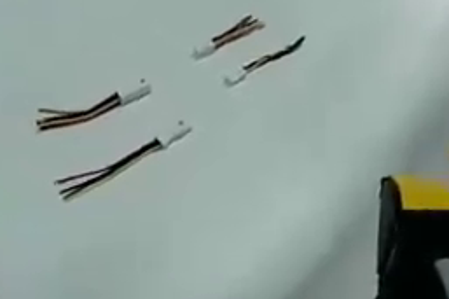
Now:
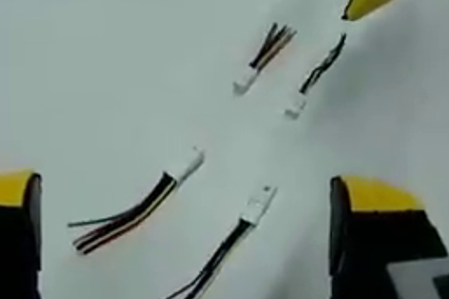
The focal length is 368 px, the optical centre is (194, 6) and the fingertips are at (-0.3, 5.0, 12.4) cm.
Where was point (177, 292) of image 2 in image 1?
[86, 174]
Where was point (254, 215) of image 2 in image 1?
[165, 140]
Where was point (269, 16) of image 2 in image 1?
[250, 8]
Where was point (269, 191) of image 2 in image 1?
[183, 127]
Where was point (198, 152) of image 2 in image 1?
[145, 84]
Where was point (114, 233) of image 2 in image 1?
[66, 122]
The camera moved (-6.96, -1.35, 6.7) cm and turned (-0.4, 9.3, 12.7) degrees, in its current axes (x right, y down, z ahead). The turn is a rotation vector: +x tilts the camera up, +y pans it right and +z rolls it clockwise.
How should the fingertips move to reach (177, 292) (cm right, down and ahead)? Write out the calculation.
Same point in image 1: (86, 174)
Lens distortion: noticeable, but triangulation still works here
Without the rotation = (86, 174) rotated by (0.4, -9.3, -12.7) degrees = (61, 207)
Parallax in x = 61 - 177 = -116 px
Pixels from centre = 61 - 194 = -133 px
Depth = (focal length * move right - pixels from centre * move ahead) / parallax = (368 * (-6.96) - (-133) * 6.7) / (-116) = (-2561.28 - (-891.1)) / (-116) = -1670.18 / (-116) = 14.4 cm
Right of the camera: about -0.9 cm
Down from the camera: about 14.4 cm
From the fingertips = (right, down, depth) - fingertips = (-0.9, 14.4, 14.4) - (-0.3, 5.0, 12.4) = (-0.6, 9.4, 2.0) cm
Is that point where the fingertips would close? no
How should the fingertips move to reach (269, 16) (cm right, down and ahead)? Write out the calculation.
Same point in image 1: (250, 8)
Lens distortion: small
Without the rotation = (250, 8) rotated by (0.4, -9.3, -12.7) degrees = (189, 0)
Parallax in x = 189 - 269 = -80 px
Pixels from centre = 189 - 194 = -5 px
Depth = (focal length * move right - pixels from centre * move ahead) / parallax = (368 * (-6.96) - (-5) * 6.7) / (-80) = (-2561.28 - (-33.5)) / (-80) = -2527.78 / (-80) = 31.6 cm
Right of the camera: about 6.6 cm
Down from the camera: about 0.9 cm
From the fingertips = (right, down, depth) - fingertips = (6.6, 0.9, 31.6) - (-0.3, 5.0, 12.4) = (6.9, -4.1, 19.2) cm
Is that point where the fingertips would close? no
